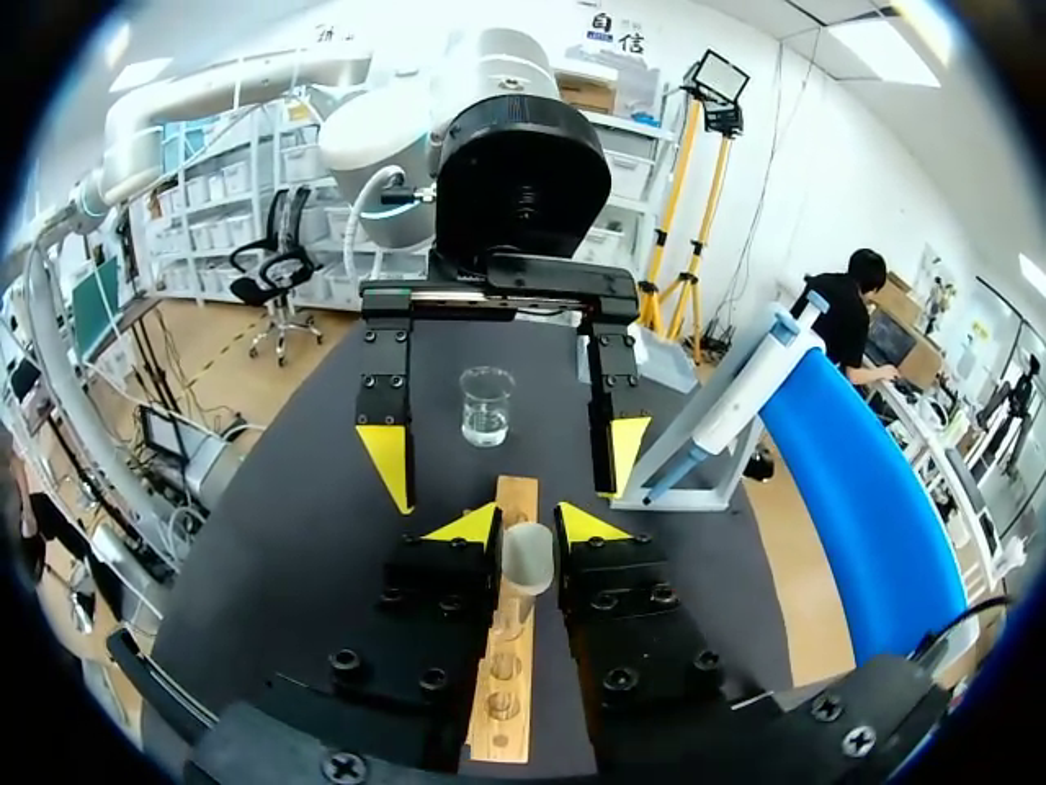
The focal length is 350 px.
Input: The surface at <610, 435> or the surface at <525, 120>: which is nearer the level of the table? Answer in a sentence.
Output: The one that's lower is the surface at <610, 435>.
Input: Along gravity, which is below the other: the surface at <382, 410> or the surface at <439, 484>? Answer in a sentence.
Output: The one that's lower is the surface at <439, 484>.
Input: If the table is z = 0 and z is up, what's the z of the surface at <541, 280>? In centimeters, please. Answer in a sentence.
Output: Relative to the table, the height of the surface at <541, 280> is 27.7 cm.
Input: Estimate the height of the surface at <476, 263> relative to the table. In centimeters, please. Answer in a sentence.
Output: Measured up from the table, the surface at <476, 263> is at 27.8 cm.
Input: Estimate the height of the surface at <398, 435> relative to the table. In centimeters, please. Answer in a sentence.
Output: The surface at <398, 435> is 23.5 cm above the table.
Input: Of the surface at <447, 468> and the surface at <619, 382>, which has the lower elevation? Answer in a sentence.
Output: The one that's lower is the surface at <447, 468>.
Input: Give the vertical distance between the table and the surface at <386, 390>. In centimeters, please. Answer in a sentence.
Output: The surface at <386, 390> is 24.3 cm above the table.
